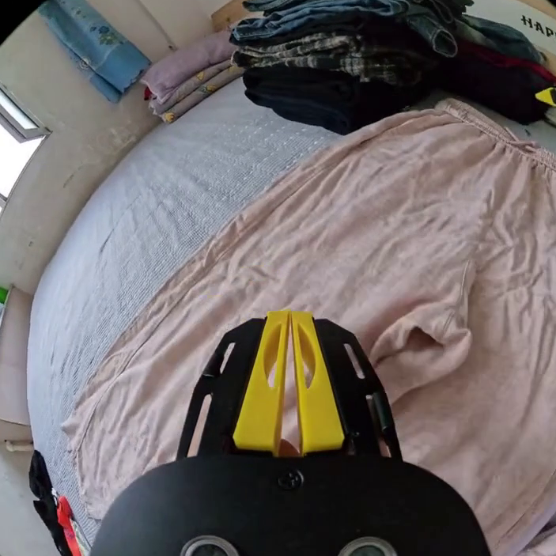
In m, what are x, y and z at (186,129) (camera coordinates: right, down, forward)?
(-0.392, -0.635, 0.797)

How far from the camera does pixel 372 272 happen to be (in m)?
0.210

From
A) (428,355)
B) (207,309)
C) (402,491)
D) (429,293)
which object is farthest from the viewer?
(207,309)

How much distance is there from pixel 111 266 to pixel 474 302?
70.7 centimetres

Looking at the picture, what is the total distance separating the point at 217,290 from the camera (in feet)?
0.939

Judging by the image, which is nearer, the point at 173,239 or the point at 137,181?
the point at 173,239

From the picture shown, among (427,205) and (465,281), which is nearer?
(465,281)

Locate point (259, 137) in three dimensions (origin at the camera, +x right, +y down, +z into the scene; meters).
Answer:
(-0.046, -0.326, 0.465)

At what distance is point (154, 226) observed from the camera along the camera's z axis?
0.468 m

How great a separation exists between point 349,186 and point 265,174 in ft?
0.557

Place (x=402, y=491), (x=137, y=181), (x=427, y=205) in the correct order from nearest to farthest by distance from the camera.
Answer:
1. (x=402, y=491)
2. (x=427, y=205)
3. (x=137, y=181)

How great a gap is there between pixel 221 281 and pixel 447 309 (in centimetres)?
25.4

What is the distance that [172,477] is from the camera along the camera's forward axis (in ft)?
0.128

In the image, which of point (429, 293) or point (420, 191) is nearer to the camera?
point (429, 293)

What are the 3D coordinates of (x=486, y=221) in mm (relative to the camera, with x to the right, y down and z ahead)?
(214, -67, 166)

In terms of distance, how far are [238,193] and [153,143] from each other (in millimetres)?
1015

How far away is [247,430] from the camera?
0.059 metres

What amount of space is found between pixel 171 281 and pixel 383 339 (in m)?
0.317

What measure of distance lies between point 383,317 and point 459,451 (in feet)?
0.447

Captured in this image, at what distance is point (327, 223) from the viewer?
10.28 inches

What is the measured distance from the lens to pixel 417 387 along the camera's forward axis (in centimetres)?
14.2

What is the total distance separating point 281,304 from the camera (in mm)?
237

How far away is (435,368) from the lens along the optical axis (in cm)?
12.2
